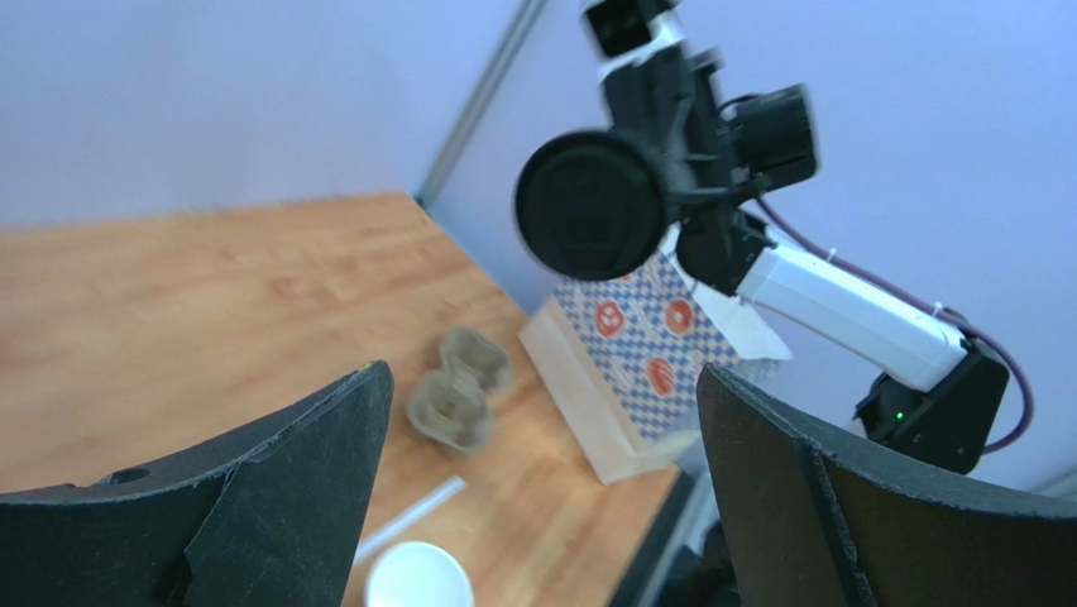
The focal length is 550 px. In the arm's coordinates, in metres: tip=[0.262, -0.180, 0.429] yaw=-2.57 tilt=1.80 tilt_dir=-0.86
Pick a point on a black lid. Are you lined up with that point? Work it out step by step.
Black lid: pixel (592, 221)
Going straight down, the gripper lands: below the picture
Error right in the picture: about 0.038 m
Error up in the picture: about 0.160 m
Picture right, in the arm's axes = (cos(yaw), sin(yaw)) = (cos(-2.57), sin(-2.57)) = (-0.841, -0.541)
Picture up, in the arm's axes = (-sin(yaw), cos(yaw)) = (0.541, -0.841)
Move = error right * picture right + error up * picture up = 0.038 * (-0.841, -0.541) + 0.160 * (0.541, -0.841) = (0.055, -0.155) m
New position = tip + move = (0.262, -0.180) + (0.055, -0.155) = (0.317, -0.335) m
Distance to move = sqrt(0.055^2 + (-0.155)^2) = 0.164 m
Lined up (within 0.02 m)? 0.164 >= 0.02, so no
